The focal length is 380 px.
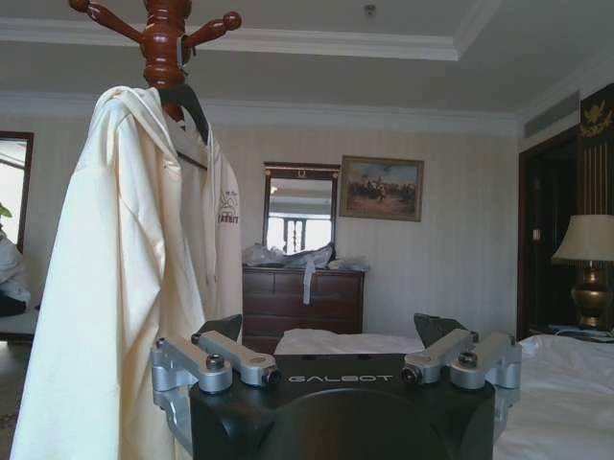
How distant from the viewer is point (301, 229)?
3.705 m

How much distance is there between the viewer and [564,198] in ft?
11.495

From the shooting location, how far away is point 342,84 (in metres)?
3.334

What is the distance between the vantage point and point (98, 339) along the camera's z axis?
43.2cm

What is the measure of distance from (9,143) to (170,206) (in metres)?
4.447

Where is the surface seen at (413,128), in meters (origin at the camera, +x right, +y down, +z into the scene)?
(1.052, -1.075, 3.811)

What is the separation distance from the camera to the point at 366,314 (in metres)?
3.690

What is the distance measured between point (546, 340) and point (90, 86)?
4.129m

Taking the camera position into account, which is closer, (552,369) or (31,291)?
(552,369)

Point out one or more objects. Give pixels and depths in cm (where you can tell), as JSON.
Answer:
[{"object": "hanger", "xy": [192, 107]}, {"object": "clothes", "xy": [135, 277], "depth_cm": 45.9}]

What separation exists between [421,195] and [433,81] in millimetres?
1077

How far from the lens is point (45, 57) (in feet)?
10.093

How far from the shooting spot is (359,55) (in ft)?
9.274

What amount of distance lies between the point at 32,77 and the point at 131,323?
4.112 metres

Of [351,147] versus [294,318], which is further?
[351,147]

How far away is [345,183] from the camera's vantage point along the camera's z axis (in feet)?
12.369

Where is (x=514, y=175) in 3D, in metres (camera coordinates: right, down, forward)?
(2.067, -0.597, 3.775)
